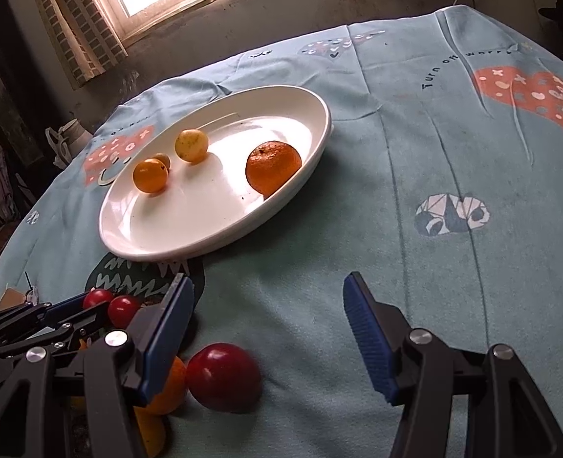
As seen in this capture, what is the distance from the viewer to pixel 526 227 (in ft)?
0.446

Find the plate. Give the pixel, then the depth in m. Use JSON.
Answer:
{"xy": [118, 235], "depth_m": 0.258}

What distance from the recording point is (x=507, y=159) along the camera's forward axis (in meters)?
0.169

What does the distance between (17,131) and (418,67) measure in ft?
6.181

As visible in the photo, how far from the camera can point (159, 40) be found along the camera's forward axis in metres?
0.974

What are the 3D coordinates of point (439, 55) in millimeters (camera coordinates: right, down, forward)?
(208, -218, 301)

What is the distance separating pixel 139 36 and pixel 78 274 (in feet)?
3.770

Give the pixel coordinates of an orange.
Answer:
(172, 387)

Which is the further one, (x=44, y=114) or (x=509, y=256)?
(x=44, y=114)

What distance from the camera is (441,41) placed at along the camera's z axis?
12.80 inches

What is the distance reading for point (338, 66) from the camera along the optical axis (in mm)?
366

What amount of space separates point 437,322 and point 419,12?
3.614 feet

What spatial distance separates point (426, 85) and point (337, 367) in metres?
0.282

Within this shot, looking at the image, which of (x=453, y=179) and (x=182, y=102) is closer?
(x=453, y=179)

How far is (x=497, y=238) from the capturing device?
14.3 centimetres

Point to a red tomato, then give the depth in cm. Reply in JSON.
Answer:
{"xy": [224, 377], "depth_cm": 13.2}

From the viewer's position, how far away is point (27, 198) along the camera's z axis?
150.7cm

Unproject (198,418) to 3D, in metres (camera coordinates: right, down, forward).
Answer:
(-0.046, 0.111, 0.144)

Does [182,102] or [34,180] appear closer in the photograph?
[182,102]

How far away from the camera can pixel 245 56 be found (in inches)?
22.90
